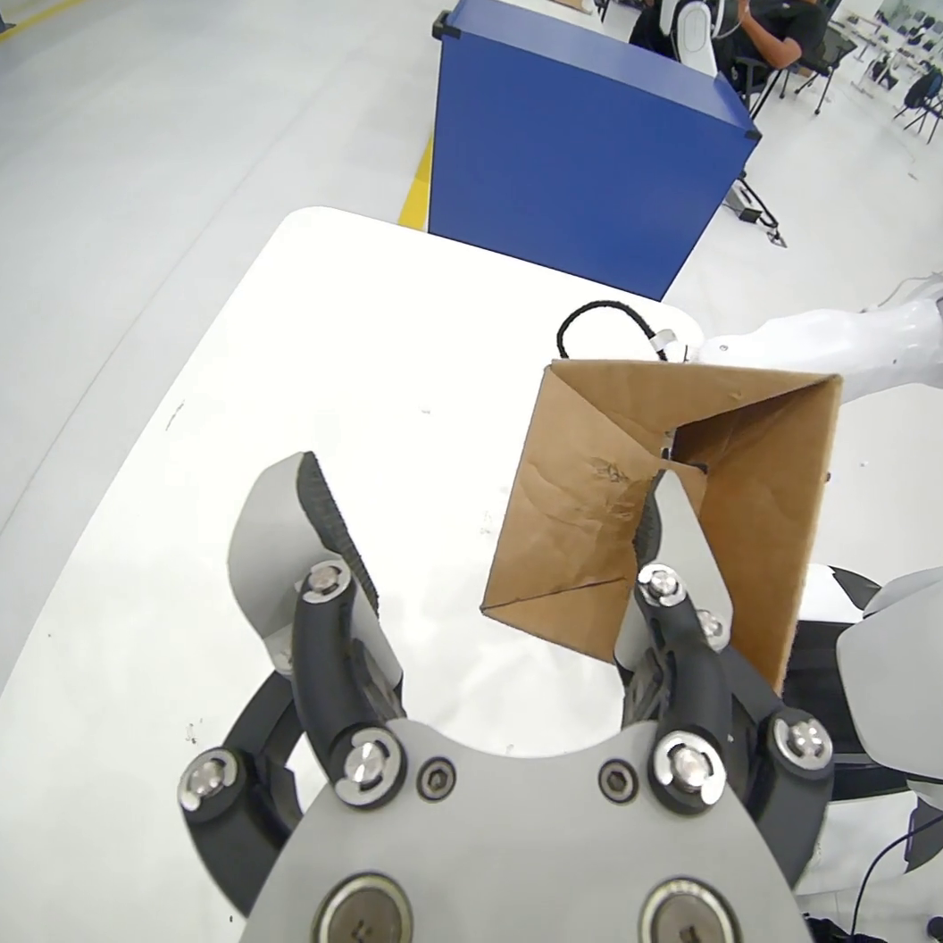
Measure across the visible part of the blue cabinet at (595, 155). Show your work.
Real size ≈ 61.3 cm
Endpoints: (436, 107), (723, 195)
Size in pixels = sqrt((723 - 436)^2 + (195 - 107)^2) = 300 px
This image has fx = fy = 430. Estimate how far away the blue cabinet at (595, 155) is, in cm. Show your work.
Distance = focal length * real size / size in pixels = 430 * 61.3 / 300 = 87.9 cm
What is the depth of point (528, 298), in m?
0.573
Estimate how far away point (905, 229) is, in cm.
317.0
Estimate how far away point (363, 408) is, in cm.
43.2
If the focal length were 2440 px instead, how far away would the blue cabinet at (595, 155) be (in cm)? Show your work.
Distance = focal length * real size / size in pixels = 2440 * 61.3 / 300 = 498.6 cm
